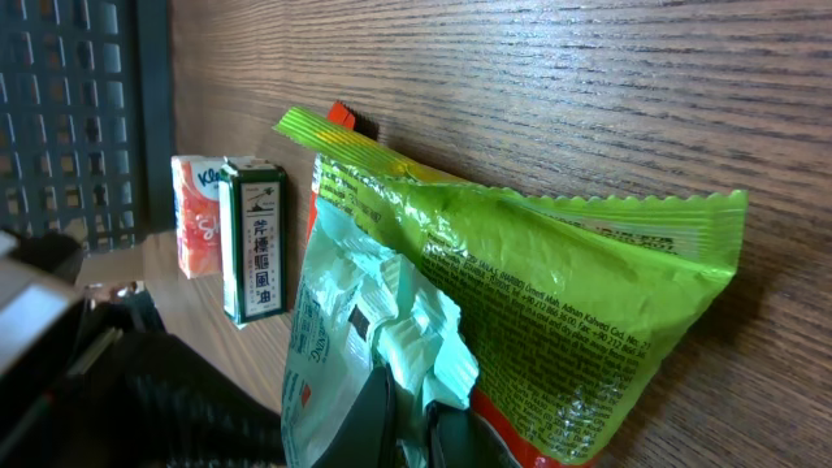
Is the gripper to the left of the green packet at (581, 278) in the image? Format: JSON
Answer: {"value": true}
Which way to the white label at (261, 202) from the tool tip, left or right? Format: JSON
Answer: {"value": "left"}
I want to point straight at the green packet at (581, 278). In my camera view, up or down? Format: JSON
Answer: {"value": "up"}
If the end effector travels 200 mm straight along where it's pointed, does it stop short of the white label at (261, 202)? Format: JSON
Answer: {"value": false}
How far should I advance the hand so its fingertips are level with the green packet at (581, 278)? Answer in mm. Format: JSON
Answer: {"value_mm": 6}
